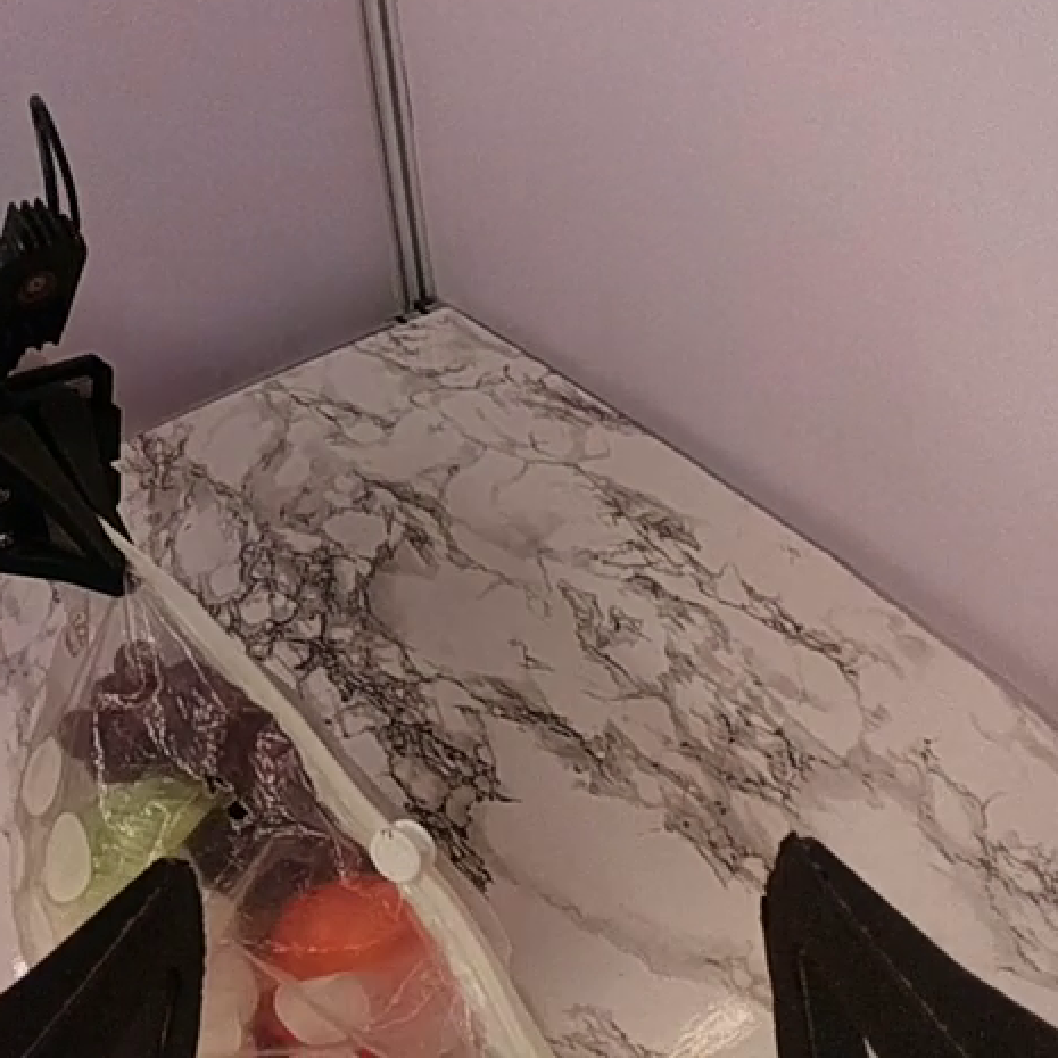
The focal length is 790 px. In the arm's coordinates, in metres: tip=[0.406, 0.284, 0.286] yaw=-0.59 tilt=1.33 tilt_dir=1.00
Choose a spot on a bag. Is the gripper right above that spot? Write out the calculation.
Bag: at (194, 738)
Where the gripper would land: (510, 1050)
Offset right in the picture ≈ -0.101 m
Offset up in the picture ≈ 0.099 m
Picture right, in the arm's axes = (cos(yaw), sin(yaw)) = (cos(-0.59), sin(-0.59)) = (0.831, -0.556)
Picture up, in the arm's axes = (-sin(yaw), cos(yaw)) = (0.556, 0.831)
Move = offset right × picture right + offset up × picture up = -0.101 × (0.831, -0.556) + 0.099 × (0.556, 0.831) = (-0.029, 0.138) m
Goal = tip + move = (0.406, 0.284) + (-0.029, 0.138) = (0.377, 0.422) m
Distance to move = √((-0.029)² + 0.138²) = 0.141 m
Lined up (within 0.02 m)? 0.141 ≥ 0.02, so no
